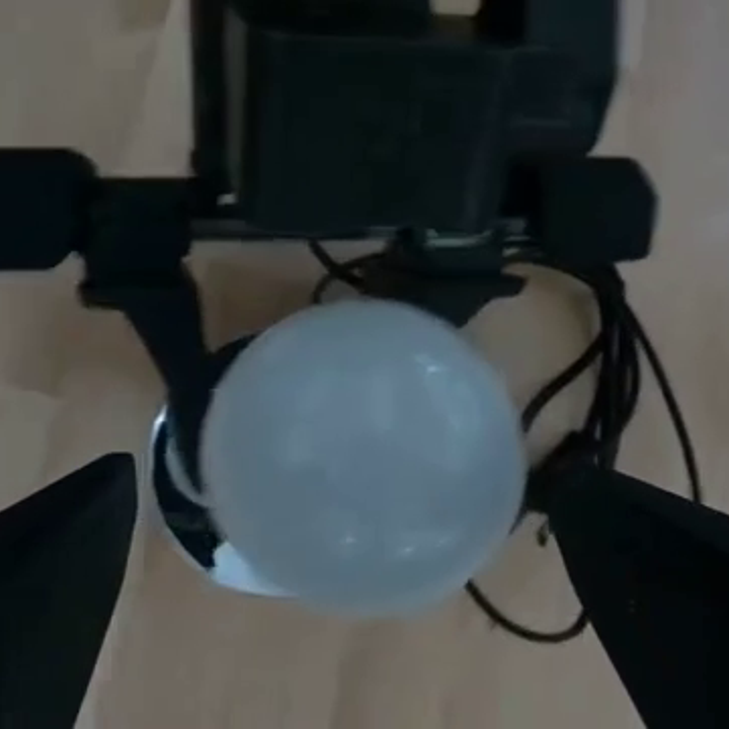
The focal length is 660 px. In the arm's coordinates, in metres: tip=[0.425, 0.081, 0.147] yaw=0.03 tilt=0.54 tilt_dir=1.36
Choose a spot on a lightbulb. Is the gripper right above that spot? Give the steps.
Lightbulb: pixel (365, 452)
Where the gripper would land: (252, 478)
Offset right in the image ≈ 0.005 m
Offset up in the image ≈ 0.005 m
Image right, in the arm's axes = (cos(yaw), sin(yaw)) = (cos(0.03), sin(0.03)) = (1.000, 0.030)
Image up, in the arm's axes = (-sin(yaw), cos(yaw)) = (-0.030, 1.000)
Move = offset right * image right + offset up * image up = 0.005 * (1.000, 0.030) + 0.005 * (-0.030, 1.000) = (0.005, 0.005) m
Target = tip + move = (0.425, 0.081) + (0.005, 0.005) = (0.430, 0.086) m
Distance to move = sqrt(0.005^2 + 0.005^2) = 0.007 m
Lined up (within 0.02 m)? 0.007 < 0.02, so yes
